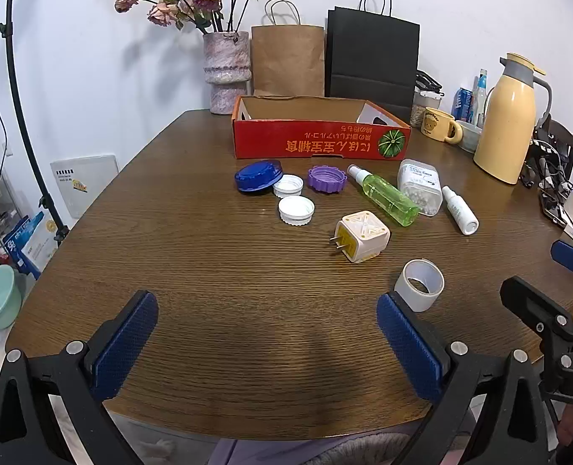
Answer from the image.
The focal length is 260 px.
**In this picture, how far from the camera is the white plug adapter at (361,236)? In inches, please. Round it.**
I'd estimate 9 in.

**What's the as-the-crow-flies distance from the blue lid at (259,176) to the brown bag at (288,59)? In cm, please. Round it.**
They're about 48 cm apart.

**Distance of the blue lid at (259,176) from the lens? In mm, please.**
Roughly 325 mm.

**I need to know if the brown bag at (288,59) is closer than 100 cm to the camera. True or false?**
true

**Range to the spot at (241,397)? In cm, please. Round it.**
Close to 15 cm.

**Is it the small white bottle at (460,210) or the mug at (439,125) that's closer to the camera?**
The small white bottle, by the look of it.

